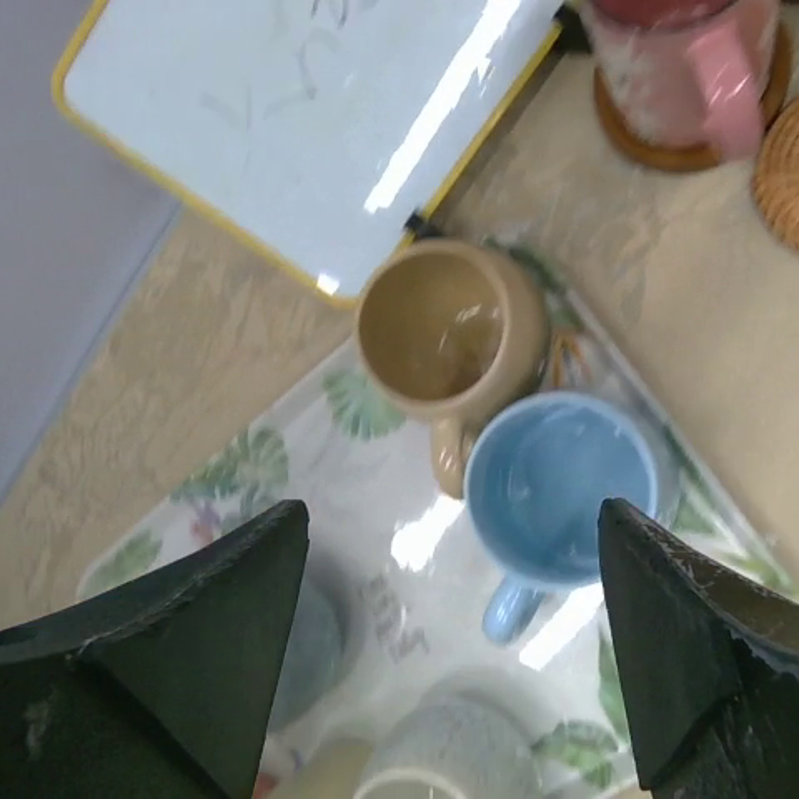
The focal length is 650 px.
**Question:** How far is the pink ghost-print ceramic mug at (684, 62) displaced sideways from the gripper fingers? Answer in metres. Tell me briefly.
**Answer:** It comes to 0.095 m right.

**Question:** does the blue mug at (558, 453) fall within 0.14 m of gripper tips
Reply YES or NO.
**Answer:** NO

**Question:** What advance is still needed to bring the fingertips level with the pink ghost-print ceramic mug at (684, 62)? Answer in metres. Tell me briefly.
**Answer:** 0.215 m.

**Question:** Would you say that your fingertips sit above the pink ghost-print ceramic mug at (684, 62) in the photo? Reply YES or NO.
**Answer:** NO.

